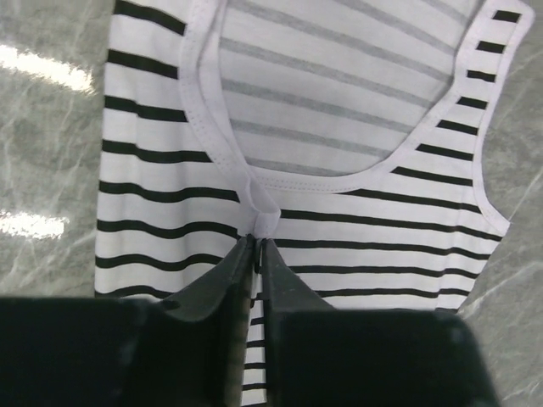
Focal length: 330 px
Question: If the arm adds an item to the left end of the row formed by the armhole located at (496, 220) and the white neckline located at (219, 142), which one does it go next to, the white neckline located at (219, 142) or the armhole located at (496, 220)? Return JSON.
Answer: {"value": "the white neckline"}

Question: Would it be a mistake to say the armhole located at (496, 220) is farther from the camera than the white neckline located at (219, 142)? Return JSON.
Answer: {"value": "no"}

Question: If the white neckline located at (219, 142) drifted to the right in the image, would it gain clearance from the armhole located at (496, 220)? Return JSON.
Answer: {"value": "no"}

